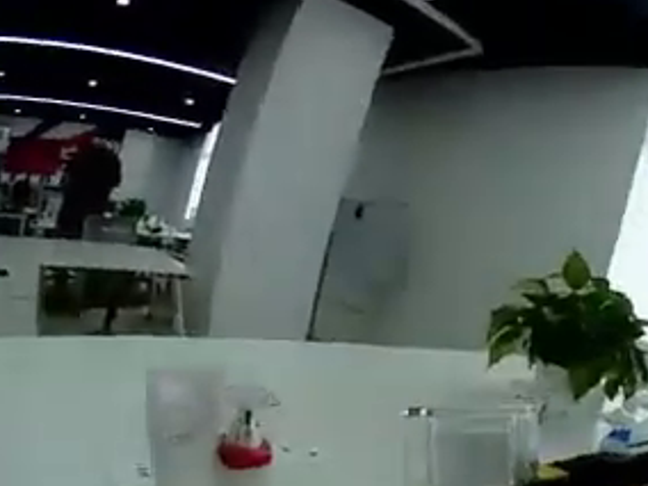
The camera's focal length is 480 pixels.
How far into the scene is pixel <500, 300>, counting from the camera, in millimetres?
I'd say 2668 mm.
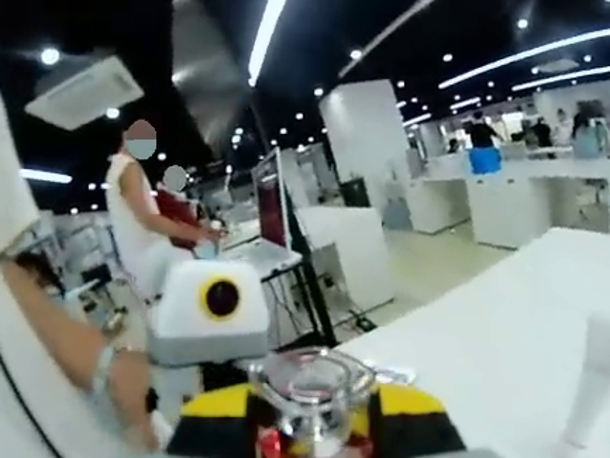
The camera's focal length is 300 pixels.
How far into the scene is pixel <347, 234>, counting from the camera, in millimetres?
I'd say 2040 mm.
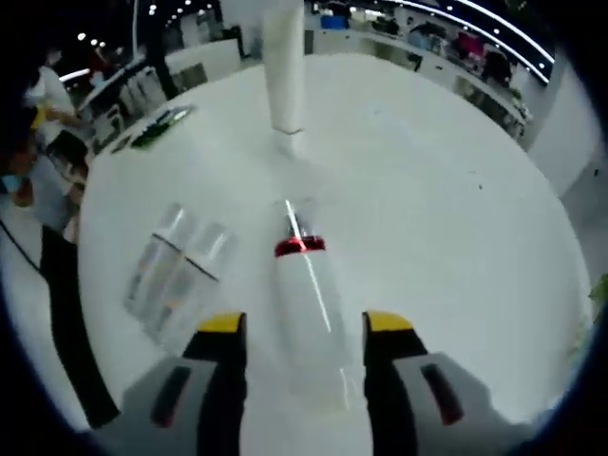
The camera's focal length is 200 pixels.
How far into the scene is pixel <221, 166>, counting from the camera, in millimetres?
I'd say 231 mm.
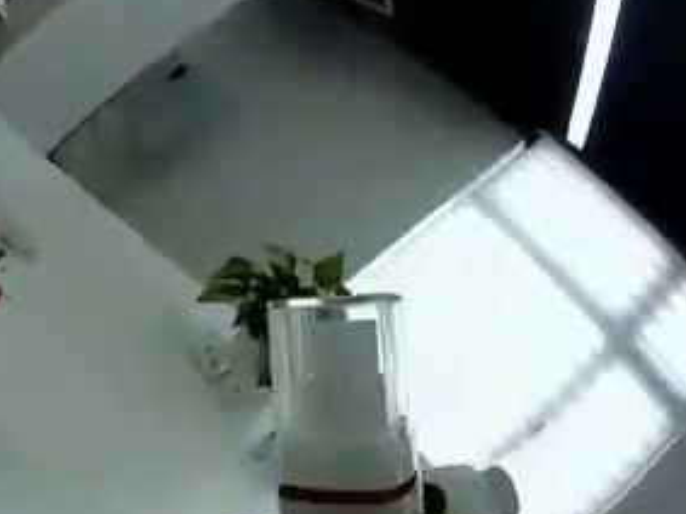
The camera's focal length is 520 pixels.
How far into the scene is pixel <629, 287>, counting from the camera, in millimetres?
I'd say 2424 mm.
